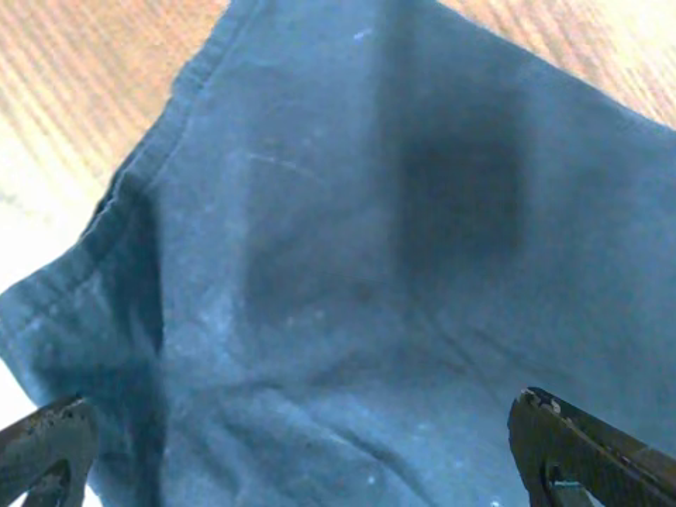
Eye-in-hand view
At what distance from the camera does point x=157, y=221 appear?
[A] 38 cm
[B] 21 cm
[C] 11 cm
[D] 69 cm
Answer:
B
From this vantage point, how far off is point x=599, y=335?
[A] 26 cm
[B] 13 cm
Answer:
A
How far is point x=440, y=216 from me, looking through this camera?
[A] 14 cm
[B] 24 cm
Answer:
B
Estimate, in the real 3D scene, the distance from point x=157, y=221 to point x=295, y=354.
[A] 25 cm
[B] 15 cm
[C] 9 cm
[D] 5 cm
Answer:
C
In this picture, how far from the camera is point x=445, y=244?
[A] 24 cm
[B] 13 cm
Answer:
A
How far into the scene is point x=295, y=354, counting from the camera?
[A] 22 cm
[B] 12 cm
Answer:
A
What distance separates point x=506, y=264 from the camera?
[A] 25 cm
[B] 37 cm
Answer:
A
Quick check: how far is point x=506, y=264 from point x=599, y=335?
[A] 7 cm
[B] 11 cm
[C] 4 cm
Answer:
A
